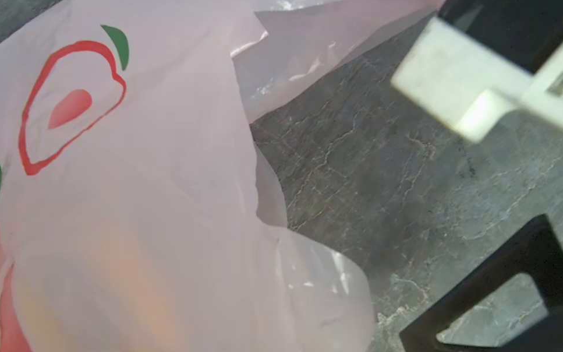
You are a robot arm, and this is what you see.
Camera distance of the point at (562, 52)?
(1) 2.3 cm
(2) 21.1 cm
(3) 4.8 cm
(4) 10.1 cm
4
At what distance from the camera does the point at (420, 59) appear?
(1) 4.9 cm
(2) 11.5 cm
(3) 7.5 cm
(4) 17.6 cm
2
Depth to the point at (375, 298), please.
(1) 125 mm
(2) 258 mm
2
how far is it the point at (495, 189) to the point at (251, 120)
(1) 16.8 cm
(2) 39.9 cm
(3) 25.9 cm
1
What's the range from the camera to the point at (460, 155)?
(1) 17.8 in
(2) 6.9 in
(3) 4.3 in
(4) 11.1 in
4
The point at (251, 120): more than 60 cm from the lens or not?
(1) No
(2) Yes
1
